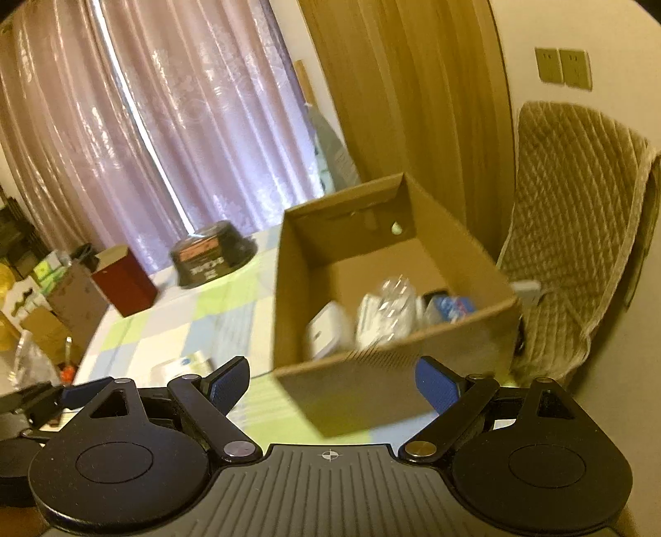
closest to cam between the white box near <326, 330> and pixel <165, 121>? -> white box near <326, 330>
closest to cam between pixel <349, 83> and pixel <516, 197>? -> pixel <349, 83>
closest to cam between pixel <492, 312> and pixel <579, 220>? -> pixel <492, 312>
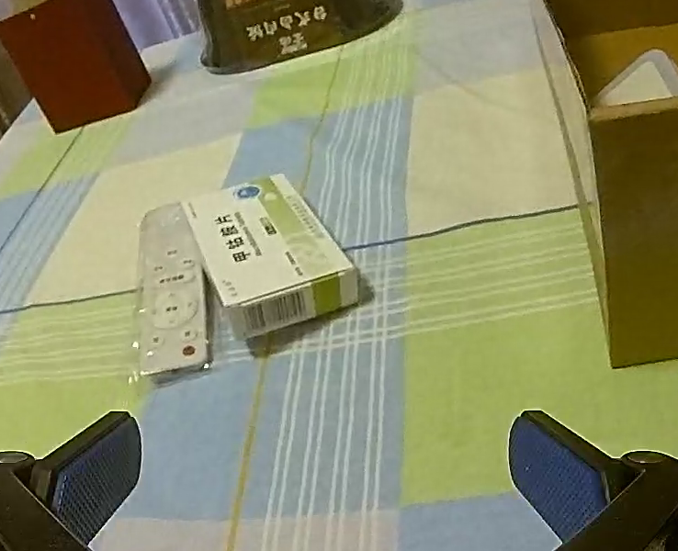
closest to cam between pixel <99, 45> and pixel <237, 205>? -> pixel <237, 205>
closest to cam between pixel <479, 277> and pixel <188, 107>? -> pixel <479, 277>
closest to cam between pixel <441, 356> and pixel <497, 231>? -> pixel <441, 356>
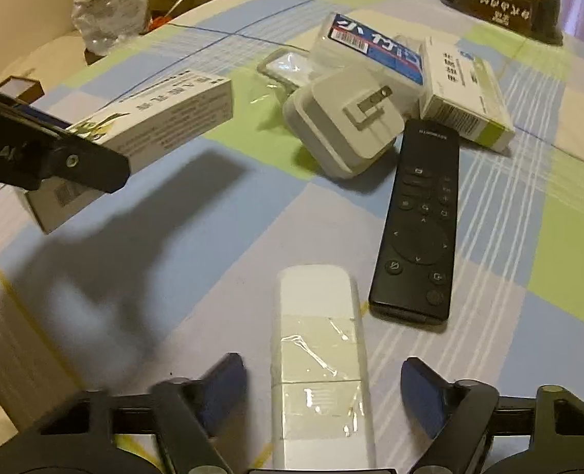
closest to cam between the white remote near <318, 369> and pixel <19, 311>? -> white remote near <318, 369>
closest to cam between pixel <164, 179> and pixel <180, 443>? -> pixel <180, 443>
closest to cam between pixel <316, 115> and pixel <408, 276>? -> pixel <408, 276>
